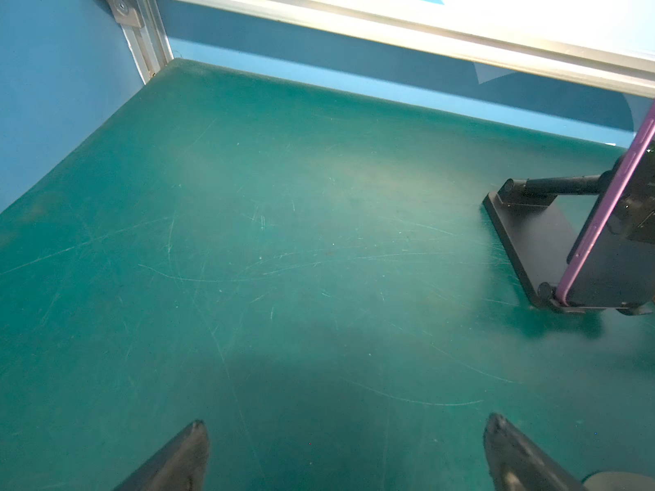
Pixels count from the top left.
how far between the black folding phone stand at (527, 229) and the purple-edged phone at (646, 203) 91 mm
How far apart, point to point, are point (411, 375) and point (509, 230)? 153 mm
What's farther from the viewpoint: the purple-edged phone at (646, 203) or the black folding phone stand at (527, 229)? the black folding phone stand
